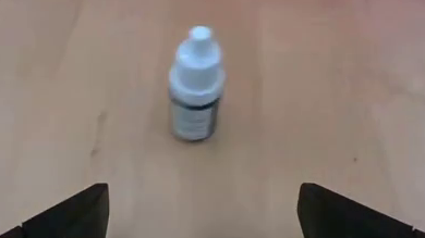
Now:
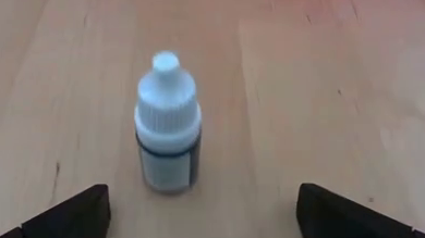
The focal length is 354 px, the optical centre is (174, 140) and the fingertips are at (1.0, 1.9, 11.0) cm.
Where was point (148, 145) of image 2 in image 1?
[179, 97]
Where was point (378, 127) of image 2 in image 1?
[371, 102]
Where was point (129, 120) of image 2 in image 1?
[162, 81]
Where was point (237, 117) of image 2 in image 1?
[252, 86]
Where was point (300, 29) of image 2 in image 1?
[315, 15]
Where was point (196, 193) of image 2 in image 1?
[213, 146]
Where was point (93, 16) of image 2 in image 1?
out of view
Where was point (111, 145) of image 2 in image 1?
[146, 101]
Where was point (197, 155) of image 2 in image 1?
[217, 112]
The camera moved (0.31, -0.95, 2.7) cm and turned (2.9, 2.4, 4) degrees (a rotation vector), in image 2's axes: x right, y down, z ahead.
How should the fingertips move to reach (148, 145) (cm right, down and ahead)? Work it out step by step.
In image 1: (179, 97)
Lens distortion: small
Corrected for the turn = (179, 97) rotated by (-2.9, -2.4, -4) degrees = (162, 115)
Shift in y = 115 - 145 = -30 px
Pixels from centre = 115 - 140 = -25 px
Depth = (focal length · move down - pixels from centre · move ahead) / shift = (354 · (-0.95) - (-25) · 2.7) / (-30) = (-336.3 - (-67.5)) / (-30) = -268.8 / (-30) = 9.0 cm
Right of the camera = (x - centre x) · depth / focal length = (148 - 174) · 9.0 / 354 = -0.7 cm
Down from the camera = (y - centre y) · depth / focal length = (145 - 140) · 9.0 / 354 = 0.1 cm
From the fingertips = (right, down, depth) - fingertips = (-0.7, 0.1, 9.0) - (1.0, 1.9, 11.0) = (-1.7, -1.8, -2.0) cm
Between the fingers? no
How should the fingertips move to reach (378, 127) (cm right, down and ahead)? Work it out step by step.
In image 1: (371, 102)
Lens distortion: small
Corrected for the turn = (371, 102) rotated by (-2.9, -2.4, -4) degrees = (349, 108)
Shift in x = 349 - 378 = -29 px
Pixels from centre = 349 - 174 = 175 px
Depth = (focal length · move right - pixels from centre · move ahead) / shift = (354 · 0.31 - 175 · 2.7) / (-29) = (109.74 - 472.5) / (-29) = -362.76 / (-29) = 12.5 cm
Right of the camera = (x - centre x) · depth / focal length = (378 - 174) · 12.5 / 354 = 7.2 cm
Down from the camera = (y - centre y) · depth / focal length = (127 - 140) · 12.5 / 354 = -0.5 cm
From the fingertips = (right, down, depth) - fingertips = (7.2, -0.5, 12.5) - (1.0, 1.9, 11.0) = (6.2, -2.4, 1.5) cm
Between the fingers? no
